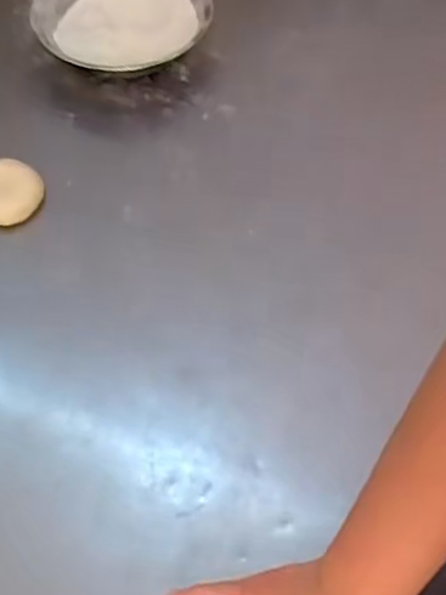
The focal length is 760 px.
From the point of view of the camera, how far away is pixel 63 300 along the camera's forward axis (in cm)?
69.1

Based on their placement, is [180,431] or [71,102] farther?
[71,102]

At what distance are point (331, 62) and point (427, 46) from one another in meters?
0.15

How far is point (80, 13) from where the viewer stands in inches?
32.82

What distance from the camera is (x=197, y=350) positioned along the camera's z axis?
67.1 cm

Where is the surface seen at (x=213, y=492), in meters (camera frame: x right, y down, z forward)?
(-0.007, 0.150, 0.591)

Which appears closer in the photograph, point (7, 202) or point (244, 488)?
point (244, 488)

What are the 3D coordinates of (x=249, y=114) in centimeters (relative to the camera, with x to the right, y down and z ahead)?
(3.0, -20.3, 83.8)

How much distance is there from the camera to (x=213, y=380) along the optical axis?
64.9 cm

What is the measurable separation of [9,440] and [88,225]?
219mm

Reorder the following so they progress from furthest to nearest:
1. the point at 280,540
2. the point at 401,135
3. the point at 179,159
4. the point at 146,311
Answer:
1. the point at 401,135
2. the point at 179,159
3. the point at 146,311
4. the point at 280,540

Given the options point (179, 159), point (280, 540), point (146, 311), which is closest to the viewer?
point (280, 540)

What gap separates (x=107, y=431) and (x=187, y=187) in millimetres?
281

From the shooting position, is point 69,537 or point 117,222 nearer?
point 69,537

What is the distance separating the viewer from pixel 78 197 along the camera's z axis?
747mm

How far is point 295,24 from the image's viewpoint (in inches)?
34.27

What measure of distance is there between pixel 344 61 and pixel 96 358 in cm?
50.2

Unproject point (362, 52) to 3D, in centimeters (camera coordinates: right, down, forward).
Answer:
(17.3, -30.3, 93.2)

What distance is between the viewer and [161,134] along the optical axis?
799 millimetres

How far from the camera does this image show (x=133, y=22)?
2.687 ft

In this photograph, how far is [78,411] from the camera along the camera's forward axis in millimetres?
636

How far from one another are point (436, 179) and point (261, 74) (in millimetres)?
380

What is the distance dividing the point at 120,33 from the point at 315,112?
25.7 centimetres
